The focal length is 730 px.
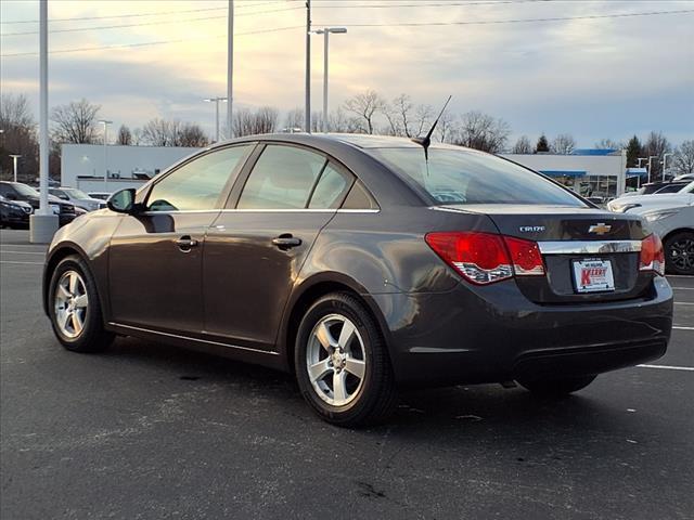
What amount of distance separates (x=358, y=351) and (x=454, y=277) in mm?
708

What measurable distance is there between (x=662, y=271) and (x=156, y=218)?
10.6ft

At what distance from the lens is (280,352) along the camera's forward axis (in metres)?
4.13

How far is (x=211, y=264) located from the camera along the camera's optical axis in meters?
4.48

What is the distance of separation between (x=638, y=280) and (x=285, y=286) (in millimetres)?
1886

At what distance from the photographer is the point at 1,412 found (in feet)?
13.4

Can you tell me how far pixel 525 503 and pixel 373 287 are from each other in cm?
123

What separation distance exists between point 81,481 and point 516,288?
6.97ft

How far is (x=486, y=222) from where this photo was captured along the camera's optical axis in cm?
344

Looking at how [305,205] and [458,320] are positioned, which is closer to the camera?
[458,320]

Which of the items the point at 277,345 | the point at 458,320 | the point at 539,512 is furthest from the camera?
the point at 277,345

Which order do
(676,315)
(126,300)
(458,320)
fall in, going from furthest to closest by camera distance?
1. (676,315)
2. (126,300)
3. (458,320)

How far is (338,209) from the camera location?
13.2 feet

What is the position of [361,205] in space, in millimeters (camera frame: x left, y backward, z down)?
(-79, -3918, -295)

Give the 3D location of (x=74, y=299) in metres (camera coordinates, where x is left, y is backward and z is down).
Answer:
(2.08, -5.54, 0.30)

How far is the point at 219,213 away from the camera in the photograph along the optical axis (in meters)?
4.57

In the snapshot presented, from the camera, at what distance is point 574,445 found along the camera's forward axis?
12.0ft

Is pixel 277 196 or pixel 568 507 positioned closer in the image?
pixel 568 507

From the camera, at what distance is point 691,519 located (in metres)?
2.87

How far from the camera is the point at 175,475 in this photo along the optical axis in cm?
324

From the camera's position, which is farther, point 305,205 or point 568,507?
point 305,205

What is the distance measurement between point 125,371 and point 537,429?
9.19 ft

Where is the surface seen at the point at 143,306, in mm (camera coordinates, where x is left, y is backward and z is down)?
(1391, -4977, 315)
